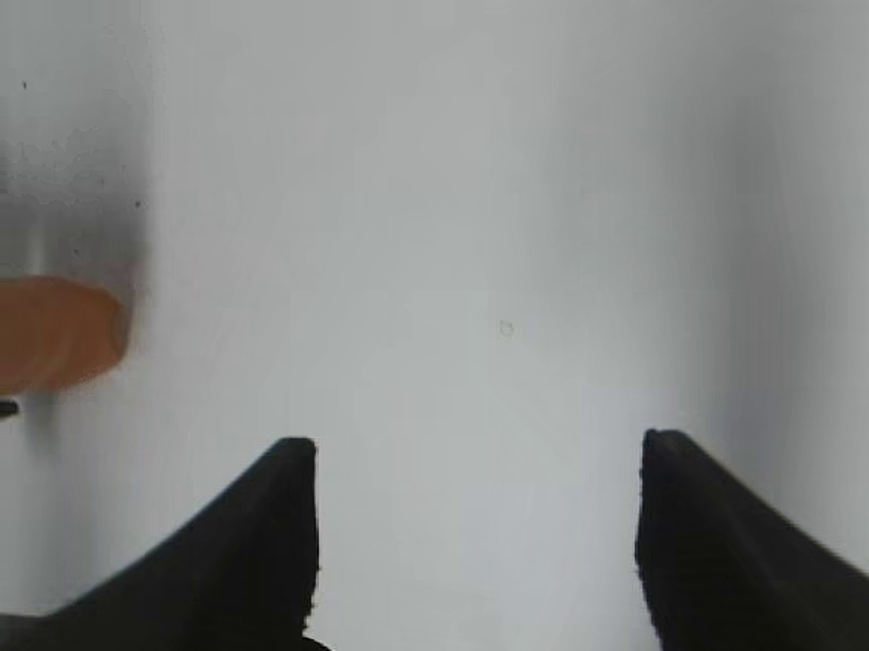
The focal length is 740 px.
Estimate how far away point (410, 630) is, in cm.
38.6
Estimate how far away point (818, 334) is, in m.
0.342
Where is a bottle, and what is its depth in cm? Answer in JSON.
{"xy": [58, 330], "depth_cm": 36.0}
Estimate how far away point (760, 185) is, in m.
0.344
